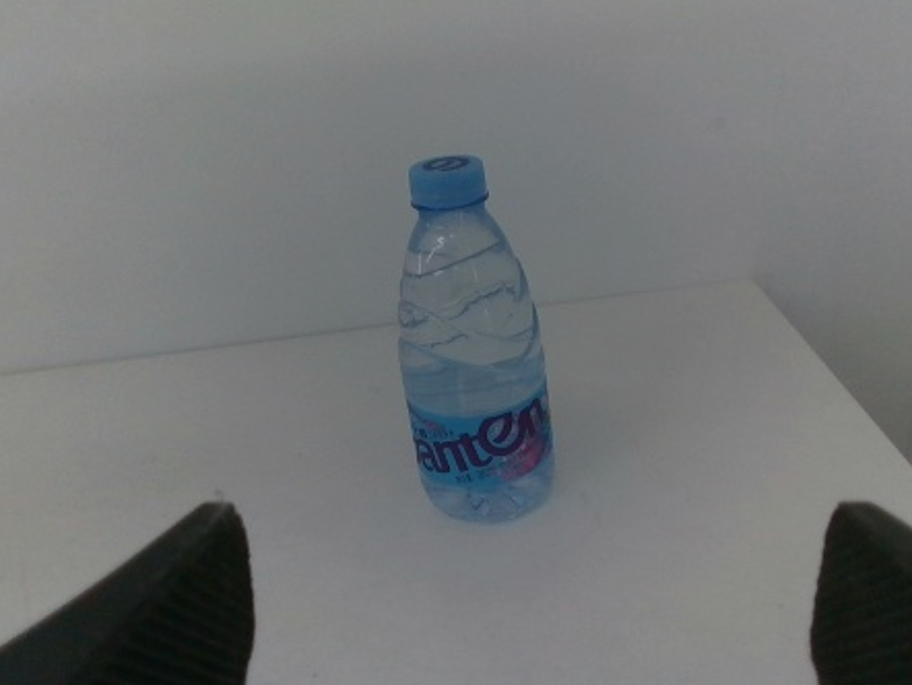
Q1. How far does the bottle lie from the point of view of this shot?
A1. I'd say 0.394 m.

Q2. The bottle: how long?
A2. Somewhere around 0.167 m.

Q3. What distance separates the bottle near <469, 343> from the blue cap near <446, 178>?
A3. Looks like 0.070 m.

Q4. I'd like the distance from the camera to the blue cap.
A4. Maybe 0.374 m.

Q5. How far should the jaws open to grab the blue cap?
A5. Roughly 0.030 m.

Q6. How wide must the gripper open to fit around the bottle?
A6. Probably around 0.061 m.

